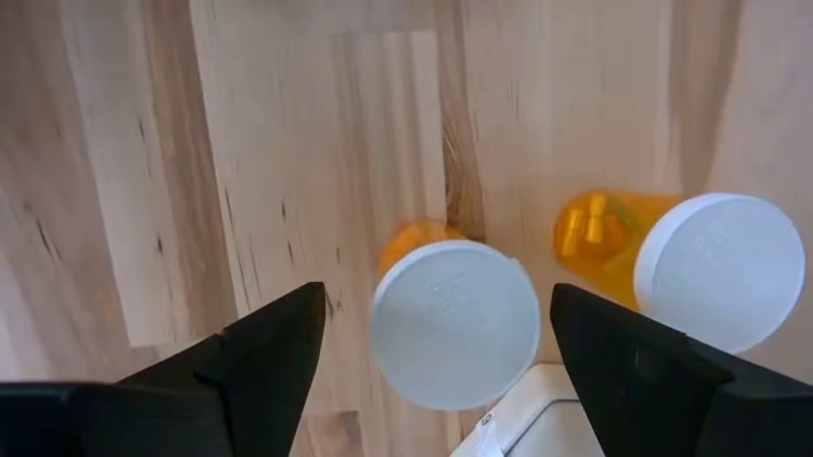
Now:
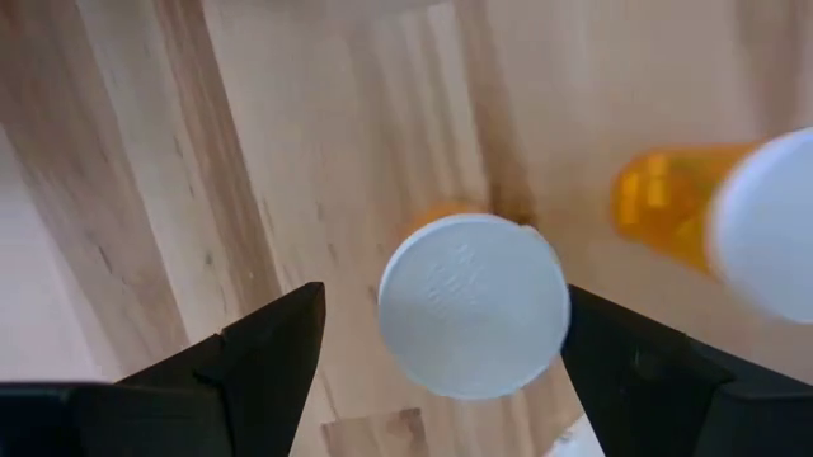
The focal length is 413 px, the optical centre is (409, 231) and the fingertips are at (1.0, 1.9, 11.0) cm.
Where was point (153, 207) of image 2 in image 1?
[104, 185]
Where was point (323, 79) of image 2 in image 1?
[302, 82]
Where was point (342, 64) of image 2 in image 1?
[323, 70]
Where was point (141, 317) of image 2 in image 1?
[74, 298]
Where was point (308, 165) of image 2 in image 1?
[277, 164]
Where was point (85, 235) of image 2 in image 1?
[22, 205]
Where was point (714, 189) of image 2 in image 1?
[643, 233]
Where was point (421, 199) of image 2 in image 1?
[384, 211]
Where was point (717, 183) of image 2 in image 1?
[646, 227]
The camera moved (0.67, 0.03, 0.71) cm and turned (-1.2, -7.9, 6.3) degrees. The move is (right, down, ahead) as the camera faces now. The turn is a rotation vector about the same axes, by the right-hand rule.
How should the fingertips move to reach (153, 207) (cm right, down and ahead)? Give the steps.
Same point in image 1: (104, 185)
Lens distortion: small
With the camera's turn undone = (104, 185) rotated by (1.2, 7.9, -6.3) degrees = (181, 209)
Disparity in x = 181 - 153 = 28 px
Pixels from centre = 181 - 409 = -228 px
Depth = (focal length * move right - pixels from centre * move ahead) / disparity = (413 * 0.67 - (-228) * 0.71) / 28 = (276.71 - (-161.88)) / 28 = 438.59 / 28 = 15.7 cm
Right of the camera ~ -9.9 cm
Down from the camera ~ -0.9 cm
From the fingertips = (right, down, depth) - fingertips = (-9.9, -0.9, 15.7) - (1.0, 1.9, 11.0) = (-10.9, -2.8, 4.7) cm
Between the fingers? no
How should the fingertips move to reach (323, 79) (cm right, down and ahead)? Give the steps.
Same point in image 1: (302, 82)
Lens distortion: small
With the camera's turn undone = (302, 82) rotated by (1.2, 7.9, -6.3) degrees = (345, 86)
Disparity in x = 345 - 323 = 22 px
Pixels from centre = 345 - 409 = -64 px
Depth = (focal length * move right - pixels from centre * move ahead) / disparity = (413 * 0.67 - (-64) * 0.71) / 22 = (276.71 - (-45.44)) / 22 = 322.15 / 22 = 14.6 cm
Right of the camera = (x - centre x) * depth / focal length = (323 - 409) * 14.6 / 413 = -3.0 cm
Down from the camera = (y - centre y) * depth / focal length = (79 - 231) * 14.6 / 413 = -5.4 cm
From the fingertips = (right, down, depth) - fingertips = (-3.0, -5.4, 14.6) - (1.0, 1.9, 11.0) = (-4.0, -7.3, 3.6) cm
Between the fingers? no
